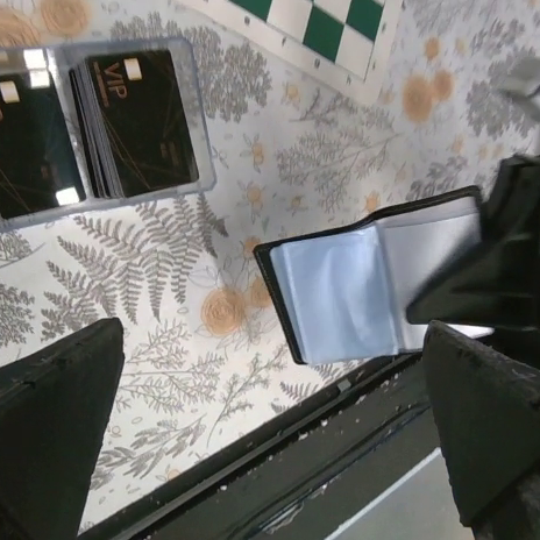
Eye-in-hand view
Suppose the fingertips of the gripper sit at the origin. Along the camera axes, x right, y down, z forward, where is the dark credit card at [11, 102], in inches?
(-6.4, -4.7, 6.2)
